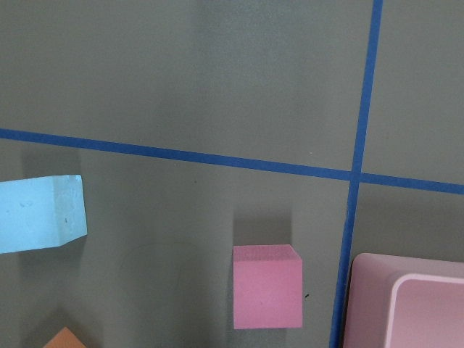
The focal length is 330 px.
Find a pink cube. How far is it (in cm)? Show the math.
Pixel: (268, 271)
Opposite edges: (233, 286), (301, 286)
Size in pixels = 301 - 233 = 68 px
Actual size ≈ 5.8 cm
Distance = focal length · actual size / size in pixels = 330 · 5.8 / 68 = 28.1 cm
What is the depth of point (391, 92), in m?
0.346
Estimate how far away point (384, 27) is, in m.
0.344
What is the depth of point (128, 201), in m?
0.346
